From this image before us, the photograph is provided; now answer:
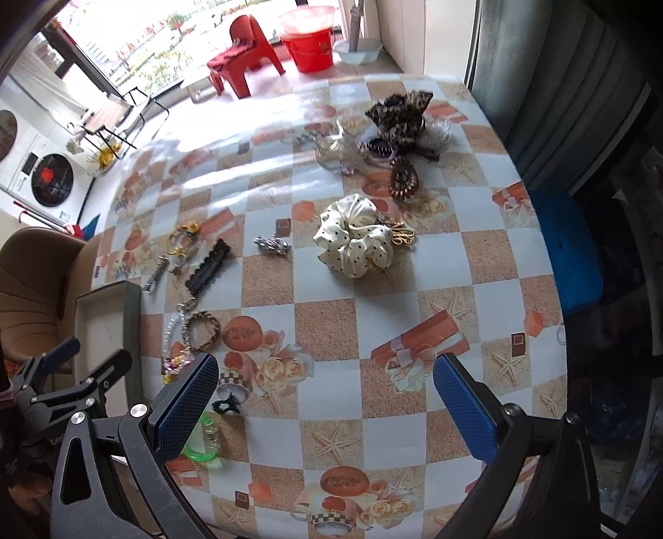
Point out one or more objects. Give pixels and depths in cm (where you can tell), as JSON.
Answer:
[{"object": "small silver brooch", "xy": [272, 244], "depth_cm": 30.0}, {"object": "cream dotted scrunchie", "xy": [352, 240], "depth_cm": 23.7}, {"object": "blue stool", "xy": [568, 253]}]

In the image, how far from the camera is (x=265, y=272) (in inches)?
11.63

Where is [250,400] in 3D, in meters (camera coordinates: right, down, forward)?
(-0.084, 0.132, 0.258)

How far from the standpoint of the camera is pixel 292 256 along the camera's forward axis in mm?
294

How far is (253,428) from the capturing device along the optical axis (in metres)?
0.249

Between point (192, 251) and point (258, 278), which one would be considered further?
point (192, 251)

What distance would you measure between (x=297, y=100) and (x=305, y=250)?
0.965 ft

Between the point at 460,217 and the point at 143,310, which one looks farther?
the point at 143,310

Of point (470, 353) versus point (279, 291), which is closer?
point (470, 353)

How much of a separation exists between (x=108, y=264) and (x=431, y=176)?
0.580 m

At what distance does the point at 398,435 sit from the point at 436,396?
5.6 centimetres

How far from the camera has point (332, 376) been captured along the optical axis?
25.1cm

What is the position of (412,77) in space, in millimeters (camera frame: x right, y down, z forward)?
(164, -382, 338)

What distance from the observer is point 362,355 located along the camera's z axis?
0.251 m

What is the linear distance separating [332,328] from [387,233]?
0.374 ft

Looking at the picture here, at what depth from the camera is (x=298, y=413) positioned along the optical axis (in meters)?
0.246

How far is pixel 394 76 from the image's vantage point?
0.345 meters

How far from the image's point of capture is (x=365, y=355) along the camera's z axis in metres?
0.251
